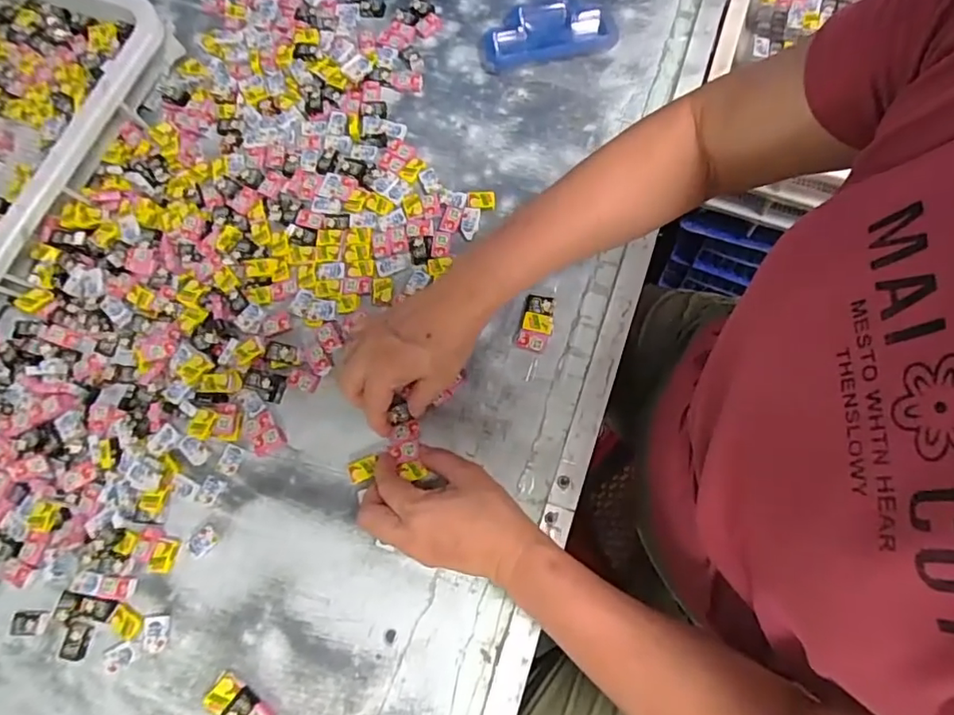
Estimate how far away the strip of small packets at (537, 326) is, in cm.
51.1
